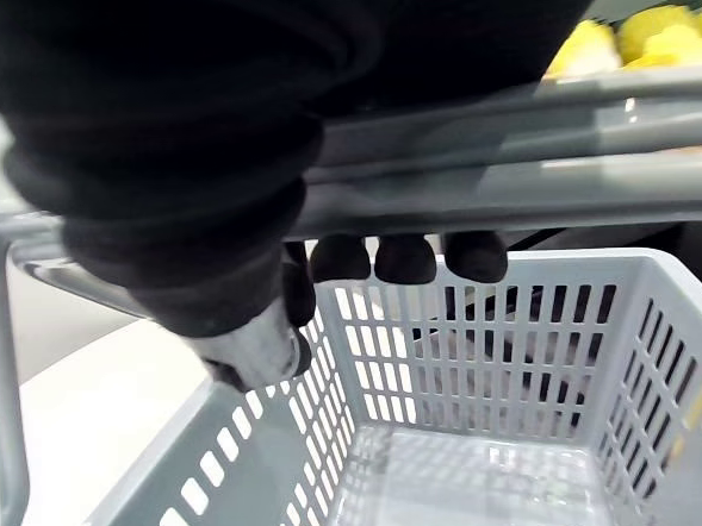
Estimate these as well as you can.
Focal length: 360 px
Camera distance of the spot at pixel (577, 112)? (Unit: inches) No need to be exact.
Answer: 3 in.
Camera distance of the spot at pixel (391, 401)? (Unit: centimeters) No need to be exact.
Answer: 34 cm.
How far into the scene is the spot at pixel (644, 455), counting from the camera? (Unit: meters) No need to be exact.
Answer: 0.22 m.
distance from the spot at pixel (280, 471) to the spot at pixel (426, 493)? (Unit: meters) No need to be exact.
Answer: 0.14 m.
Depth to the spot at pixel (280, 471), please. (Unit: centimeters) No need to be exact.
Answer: 23 cm.
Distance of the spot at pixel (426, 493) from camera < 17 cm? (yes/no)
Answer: No.
